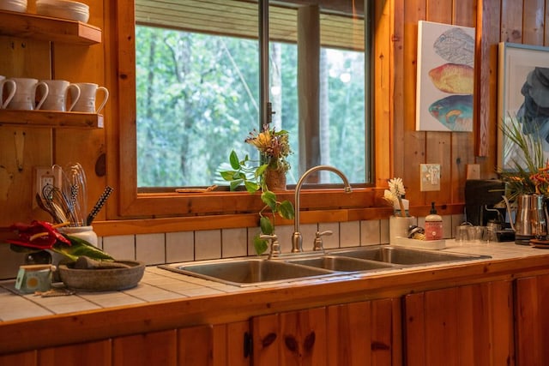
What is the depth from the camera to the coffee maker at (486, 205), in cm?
281.8
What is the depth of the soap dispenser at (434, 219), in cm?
250.4
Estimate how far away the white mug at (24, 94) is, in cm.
180.4
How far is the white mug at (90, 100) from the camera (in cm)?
190.3
